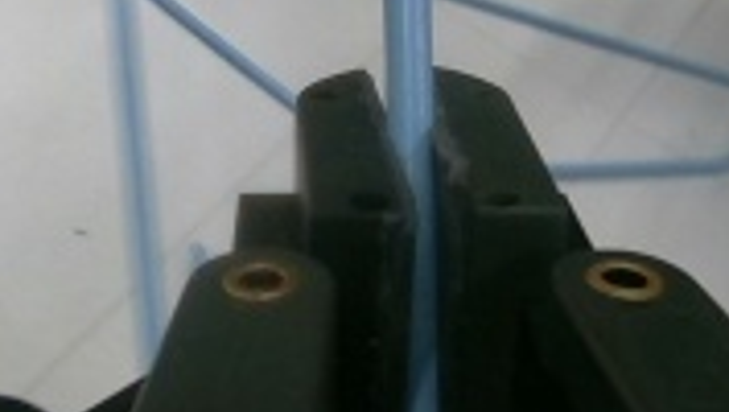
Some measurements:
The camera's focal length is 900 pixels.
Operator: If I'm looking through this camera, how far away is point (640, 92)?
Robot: The depth of point (640, 92) is 0.364 meters.
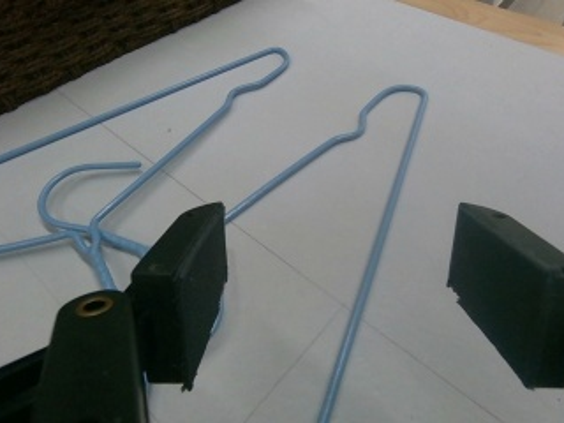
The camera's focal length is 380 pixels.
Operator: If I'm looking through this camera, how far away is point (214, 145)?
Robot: The depth of point (214, 145) is 0.268 meters.
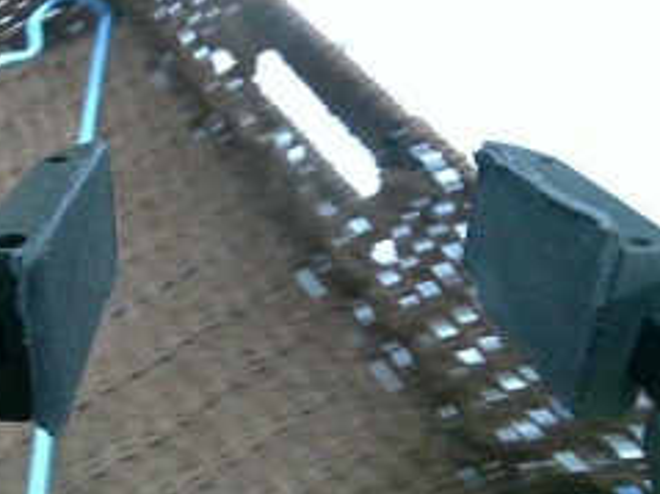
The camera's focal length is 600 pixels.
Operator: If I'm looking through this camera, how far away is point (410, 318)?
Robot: The depth of point (410, 318) is 0.227 meters.
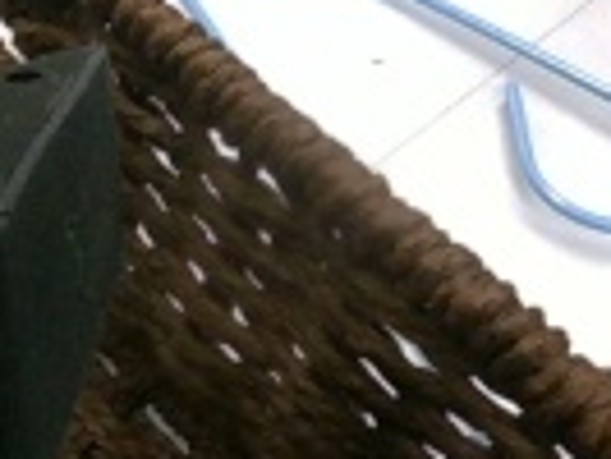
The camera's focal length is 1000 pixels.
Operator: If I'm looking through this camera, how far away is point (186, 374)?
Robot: The depth of point (186, 374) is 0.189 meters.
